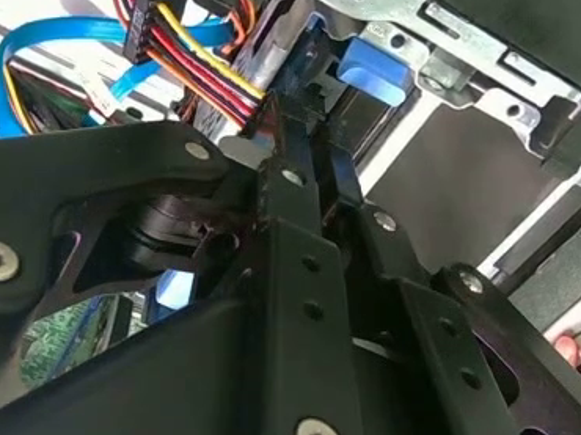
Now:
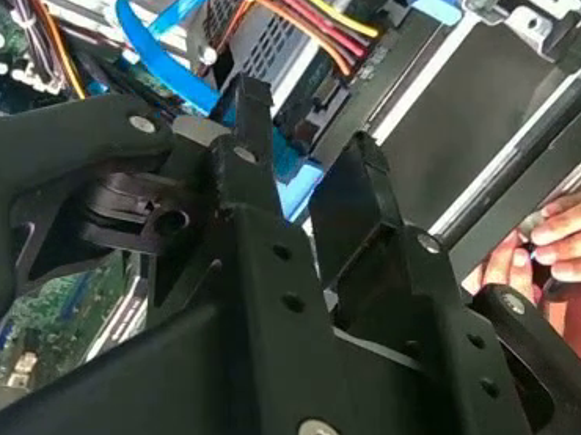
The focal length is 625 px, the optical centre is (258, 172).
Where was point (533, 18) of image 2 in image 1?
[513, 103]
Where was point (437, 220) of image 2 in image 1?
hidden
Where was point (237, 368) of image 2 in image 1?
on the gripper
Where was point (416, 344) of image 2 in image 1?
on the gripper
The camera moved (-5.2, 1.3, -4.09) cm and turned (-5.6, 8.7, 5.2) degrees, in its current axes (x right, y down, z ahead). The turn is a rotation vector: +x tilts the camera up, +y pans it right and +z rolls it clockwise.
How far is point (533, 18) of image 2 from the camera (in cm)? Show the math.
In image 1: (513, 103)
Lens distortion: small
Corrected for the turn = (513, 103) rotated by (5.6, -8.7, -5.2) degrees = (402, 27)
Parallax in x = 402 - 533 = -131 px
Pixels from centre = 402 - 258 = 144 px
Depth = (focal length * move right - pixels from centre * move ahead) / parallax = (625 * (-5.2) - 144 * (-4.09)) / (-131) = (-3250 - (-588.96)) / (-131) = -2661.04 / (-131) = 20.3 cm
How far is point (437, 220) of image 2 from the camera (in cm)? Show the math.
In image 1: hidden, so can't triangulate
Depth: about 24.2 cm
